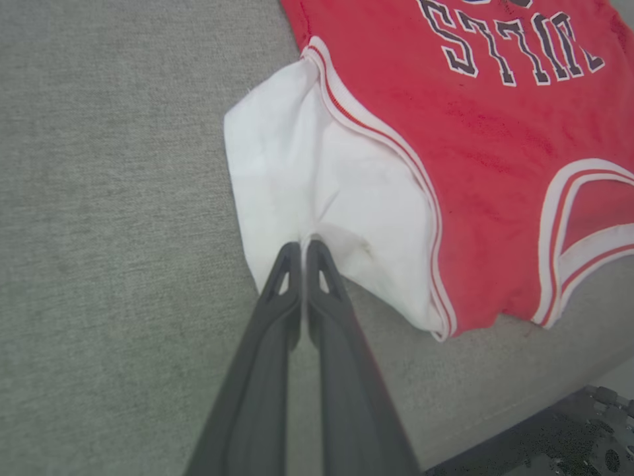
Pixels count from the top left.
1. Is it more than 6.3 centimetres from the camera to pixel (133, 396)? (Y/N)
Y
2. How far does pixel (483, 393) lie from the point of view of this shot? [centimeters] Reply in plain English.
From the viewpoint of this photo, pixel (483, 393) is 16.4 centimetres away.
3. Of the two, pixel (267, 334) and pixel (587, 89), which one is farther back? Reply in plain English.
For pixel (267, 334) versus pixel (587, 89), the deeper object is pixel (587, 89).
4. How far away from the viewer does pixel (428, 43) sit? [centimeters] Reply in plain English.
In this image, the depth of pixel (428, 43) is roughly 20.4 centimetres.
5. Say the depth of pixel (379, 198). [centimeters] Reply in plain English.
The estimated depth of pixel (379, 198) from the camera is 14.8 centimetres.
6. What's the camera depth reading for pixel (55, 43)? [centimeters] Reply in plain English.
The camera sees pixel (55, 43) at a depth of 14.4 centimetres.
